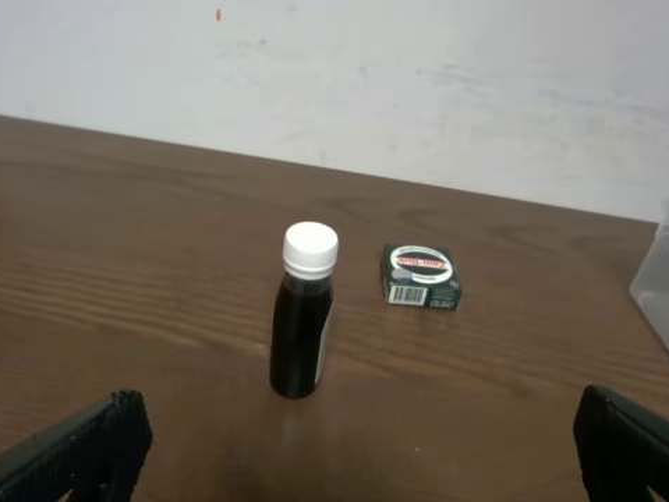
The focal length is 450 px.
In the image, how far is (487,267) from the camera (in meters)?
0.456

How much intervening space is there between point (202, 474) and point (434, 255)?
25.6cm

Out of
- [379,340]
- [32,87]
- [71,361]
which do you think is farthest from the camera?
[32,87]

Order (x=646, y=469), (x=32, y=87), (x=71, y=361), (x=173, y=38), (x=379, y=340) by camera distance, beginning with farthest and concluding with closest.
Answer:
(x=32, y=87)
(x=173, y=38)
(x=379, y=340)
(x=71, y=361)
(x=646, y=469)

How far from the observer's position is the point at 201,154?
23.48 inches

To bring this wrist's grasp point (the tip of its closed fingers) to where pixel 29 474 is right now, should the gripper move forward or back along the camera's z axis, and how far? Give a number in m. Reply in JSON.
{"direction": "back", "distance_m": 0.031}

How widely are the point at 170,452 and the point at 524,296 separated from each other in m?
0.327

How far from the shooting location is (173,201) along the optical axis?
1.599ft

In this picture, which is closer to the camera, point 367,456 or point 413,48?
point 367,456

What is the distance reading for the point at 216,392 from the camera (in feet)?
0.955

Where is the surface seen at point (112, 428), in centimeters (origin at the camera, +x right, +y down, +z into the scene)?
(-4.1, 3.3, 8.4)

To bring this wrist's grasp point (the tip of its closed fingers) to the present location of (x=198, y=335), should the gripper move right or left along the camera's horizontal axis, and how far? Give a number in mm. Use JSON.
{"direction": "left", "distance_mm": 101}

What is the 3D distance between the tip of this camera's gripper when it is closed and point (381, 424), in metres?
0.207

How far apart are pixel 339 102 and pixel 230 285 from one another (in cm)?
29.4

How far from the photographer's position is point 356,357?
33.1 centimetres

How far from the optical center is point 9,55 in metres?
0.578

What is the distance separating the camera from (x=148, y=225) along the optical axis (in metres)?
0.443

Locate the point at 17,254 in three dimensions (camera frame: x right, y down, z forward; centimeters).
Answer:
(-26.3, 0.3, 38.3)

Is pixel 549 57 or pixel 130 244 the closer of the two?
pixel 130 244

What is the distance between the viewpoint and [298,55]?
1.767ft

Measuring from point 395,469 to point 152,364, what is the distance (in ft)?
0.558

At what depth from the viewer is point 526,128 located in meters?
0.554

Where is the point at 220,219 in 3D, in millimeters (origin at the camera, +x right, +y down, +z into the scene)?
(-116, -32, 470)

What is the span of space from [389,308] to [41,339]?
0.840 ft

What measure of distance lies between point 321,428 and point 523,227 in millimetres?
380

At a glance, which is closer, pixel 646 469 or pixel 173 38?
pixel 646 469

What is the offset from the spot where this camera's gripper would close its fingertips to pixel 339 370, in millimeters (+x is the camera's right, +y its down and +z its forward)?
(1, 50, 225)
